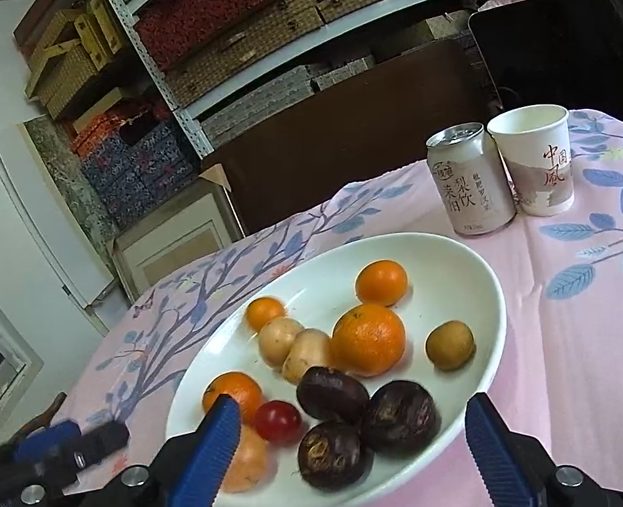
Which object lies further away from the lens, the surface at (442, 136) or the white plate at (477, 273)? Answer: the surface at (442, 136)
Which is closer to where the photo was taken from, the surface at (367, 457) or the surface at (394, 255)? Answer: the surface at (367, 457)
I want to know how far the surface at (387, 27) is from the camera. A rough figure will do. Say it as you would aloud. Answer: one hundred four centimetres
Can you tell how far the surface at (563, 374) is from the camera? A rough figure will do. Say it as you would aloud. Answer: sixteen centimetres
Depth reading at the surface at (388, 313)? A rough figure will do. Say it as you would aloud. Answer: twenty-three centimetres
